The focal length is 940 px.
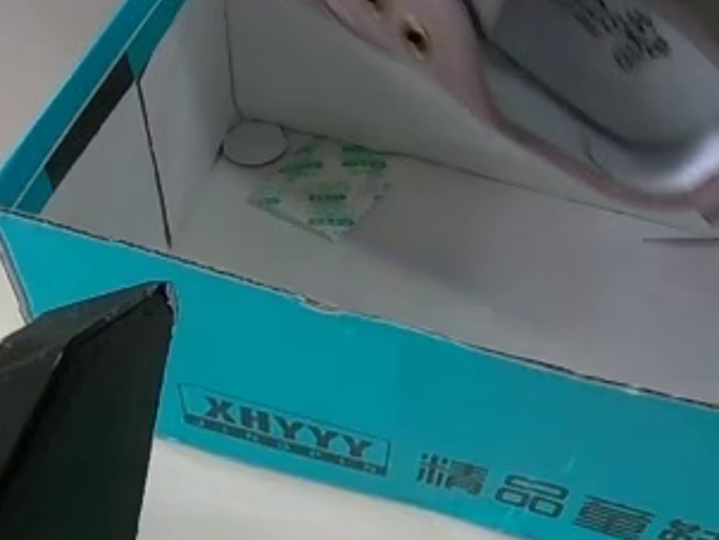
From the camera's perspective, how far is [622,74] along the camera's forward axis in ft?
0.601

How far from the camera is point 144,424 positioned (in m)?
0.096

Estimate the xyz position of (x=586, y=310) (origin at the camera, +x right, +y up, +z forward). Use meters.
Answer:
(0.061, -0.011, 0.248)

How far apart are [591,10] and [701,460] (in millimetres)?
86

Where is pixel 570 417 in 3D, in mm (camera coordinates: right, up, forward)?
(38, -27, 169)

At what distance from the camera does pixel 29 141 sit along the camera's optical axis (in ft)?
0.620

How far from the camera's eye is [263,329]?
17.6cm

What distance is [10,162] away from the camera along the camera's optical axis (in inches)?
7.27

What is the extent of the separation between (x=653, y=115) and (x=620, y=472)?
0.072m

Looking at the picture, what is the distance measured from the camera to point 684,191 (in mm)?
195

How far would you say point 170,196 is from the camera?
25.5 centimetres

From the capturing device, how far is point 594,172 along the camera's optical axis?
20.0 centimetres

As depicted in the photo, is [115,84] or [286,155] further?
[286,155]

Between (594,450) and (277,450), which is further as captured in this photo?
(277,450)

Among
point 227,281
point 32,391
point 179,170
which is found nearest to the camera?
point 32,391

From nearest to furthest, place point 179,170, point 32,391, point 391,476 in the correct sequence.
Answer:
point 32,391
point 391,476
point 179,170

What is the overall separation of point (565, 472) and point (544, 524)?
26mm

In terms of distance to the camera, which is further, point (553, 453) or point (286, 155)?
point (286, 155)

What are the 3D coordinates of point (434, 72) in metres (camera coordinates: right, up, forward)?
(0.015, 0.040, 0.187)

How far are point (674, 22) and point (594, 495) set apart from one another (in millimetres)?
94

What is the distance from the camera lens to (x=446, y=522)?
218mm

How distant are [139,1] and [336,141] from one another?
0.085m

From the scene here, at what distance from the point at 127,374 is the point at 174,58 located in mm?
164
